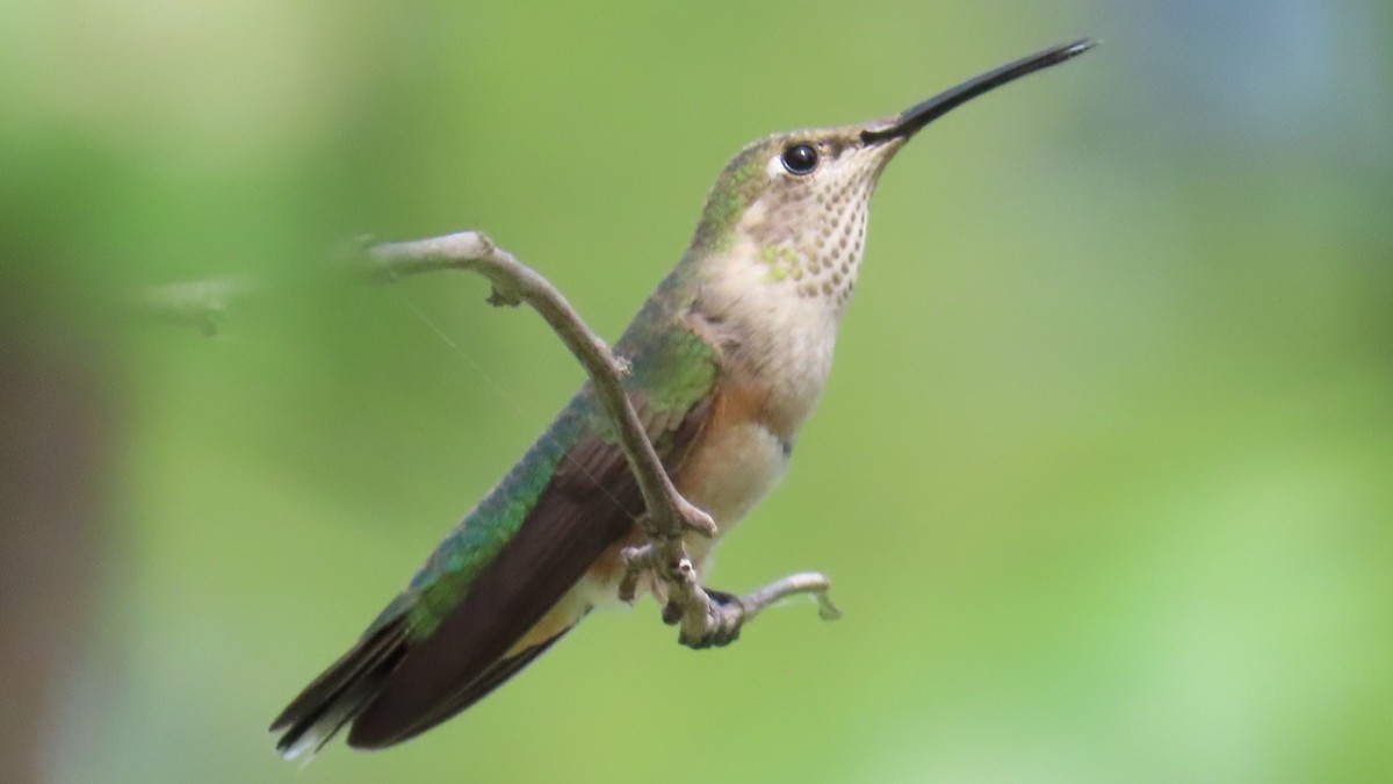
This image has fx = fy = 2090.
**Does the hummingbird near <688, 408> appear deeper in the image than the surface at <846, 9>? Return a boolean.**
False

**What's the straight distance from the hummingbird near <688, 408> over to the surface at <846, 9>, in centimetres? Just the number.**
7.1

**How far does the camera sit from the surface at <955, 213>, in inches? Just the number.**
9.7

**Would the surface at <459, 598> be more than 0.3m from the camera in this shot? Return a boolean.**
False

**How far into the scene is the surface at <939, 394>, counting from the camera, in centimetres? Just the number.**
23.4

